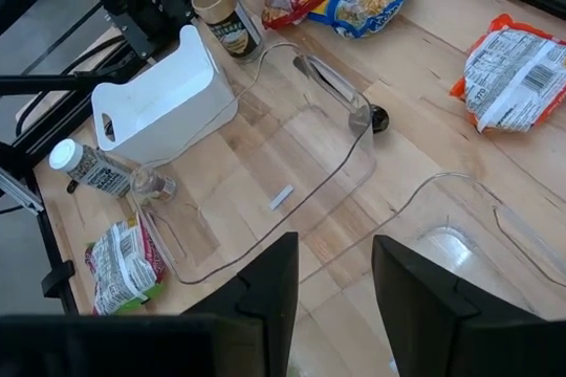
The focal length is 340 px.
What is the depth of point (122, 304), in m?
0.423
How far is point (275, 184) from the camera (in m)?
0.451
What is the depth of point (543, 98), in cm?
34.1
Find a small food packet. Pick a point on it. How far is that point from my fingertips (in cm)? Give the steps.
Where the fingertips would meet: at (338, 248), depth ≈ 10.9 cm
Small food packet: at (525, 67), depth ≈ 35.3 cm
Ahead = object depth - fingertip depth = 35.3 - 10.9 = 24.4 cm
Right of the fingertips ≈ 22.0 cm
Down from the fingertips ≈ -14.8 cm
Straight-line distance = √(ahead² + right² + down²) = √(24.4² + 22.0² + (-14.8)²) = 36.0 cm
